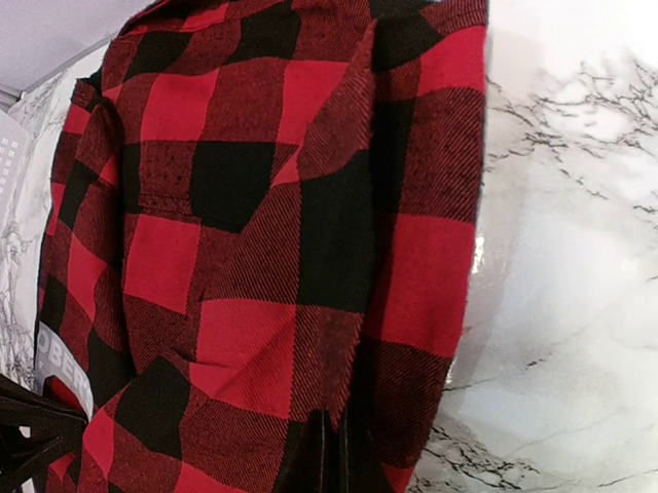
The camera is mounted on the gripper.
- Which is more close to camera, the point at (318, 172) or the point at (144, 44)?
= point at (318, 172)
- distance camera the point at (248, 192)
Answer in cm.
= 13.4
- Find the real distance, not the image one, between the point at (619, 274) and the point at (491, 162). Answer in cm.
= 5.5
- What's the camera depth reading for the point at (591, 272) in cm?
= 8.5
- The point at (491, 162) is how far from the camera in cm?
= 10.4
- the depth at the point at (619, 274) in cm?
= 8.1
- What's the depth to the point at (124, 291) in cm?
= 15.3
